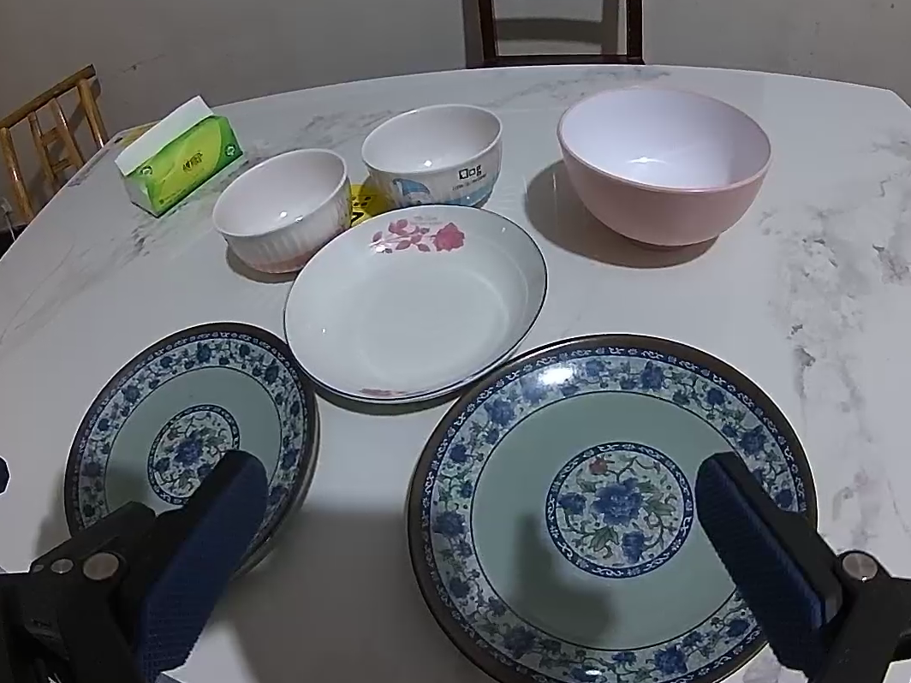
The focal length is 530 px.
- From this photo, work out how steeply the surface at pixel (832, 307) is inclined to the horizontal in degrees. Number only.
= 0
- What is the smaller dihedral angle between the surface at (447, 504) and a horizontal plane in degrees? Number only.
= 29
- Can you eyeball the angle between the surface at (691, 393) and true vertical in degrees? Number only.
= 66
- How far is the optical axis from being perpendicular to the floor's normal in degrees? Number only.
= 49
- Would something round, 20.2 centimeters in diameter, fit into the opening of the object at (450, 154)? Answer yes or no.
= no
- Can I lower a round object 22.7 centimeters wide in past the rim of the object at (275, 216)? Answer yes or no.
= no
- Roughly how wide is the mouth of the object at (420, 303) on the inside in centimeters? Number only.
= 15.6
